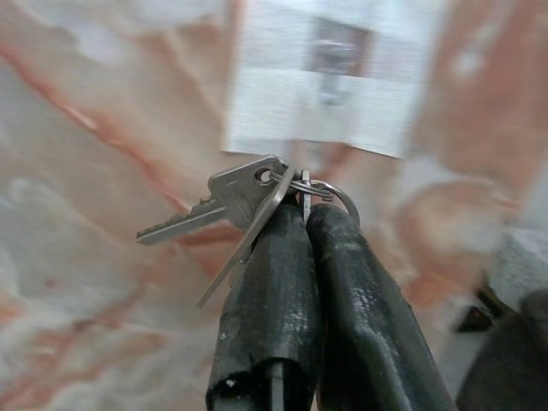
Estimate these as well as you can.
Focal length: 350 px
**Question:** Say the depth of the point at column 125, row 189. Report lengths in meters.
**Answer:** 0.170m

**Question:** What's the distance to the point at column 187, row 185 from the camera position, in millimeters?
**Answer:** 176mm

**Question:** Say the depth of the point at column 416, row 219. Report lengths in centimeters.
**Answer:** 21.8cm

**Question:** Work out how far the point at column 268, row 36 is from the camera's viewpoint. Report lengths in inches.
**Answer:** 6.1in

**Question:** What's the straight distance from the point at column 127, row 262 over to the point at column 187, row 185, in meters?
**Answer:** 0.056m

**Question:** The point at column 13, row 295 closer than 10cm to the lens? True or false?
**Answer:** false

